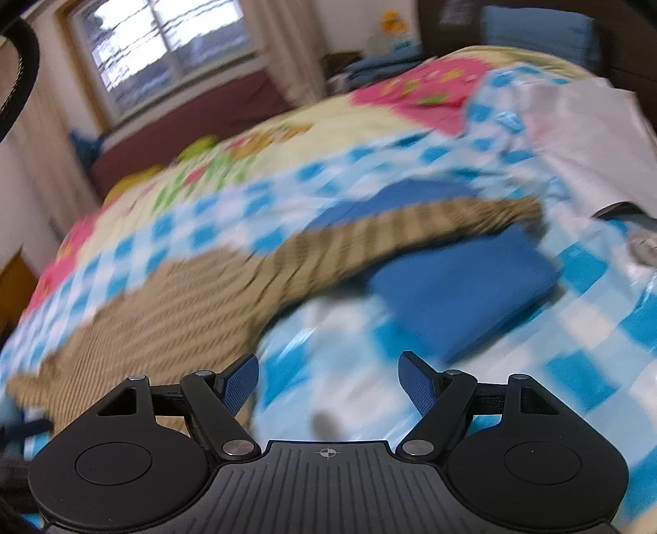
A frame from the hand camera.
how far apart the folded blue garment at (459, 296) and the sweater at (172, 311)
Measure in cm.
32.5 cm
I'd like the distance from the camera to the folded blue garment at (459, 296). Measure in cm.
22.6 cm
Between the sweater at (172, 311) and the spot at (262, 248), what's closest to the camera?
the sweater at (172, 311)
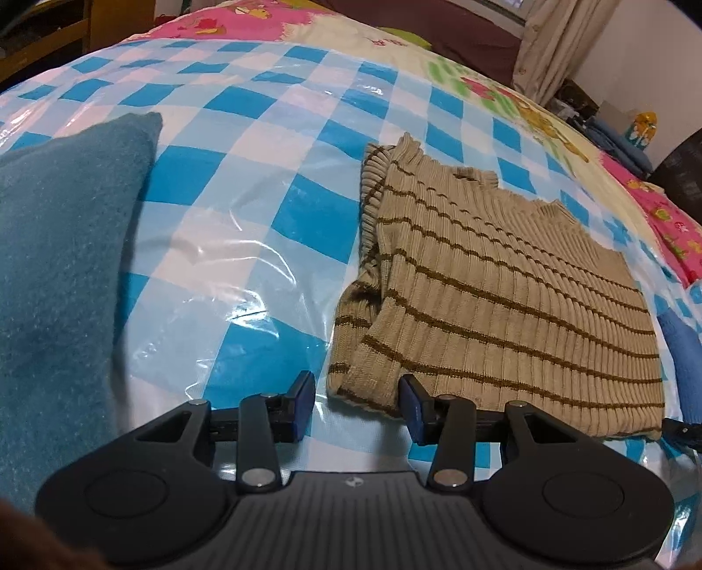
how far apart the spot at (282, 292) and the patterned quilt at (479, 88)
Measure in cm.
80.3 cm
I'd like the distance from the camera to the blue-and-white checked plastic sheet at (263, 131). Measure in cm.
23.5 cm
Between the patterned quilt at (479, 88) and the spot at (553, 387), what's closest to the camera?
the spot at (553, 387)
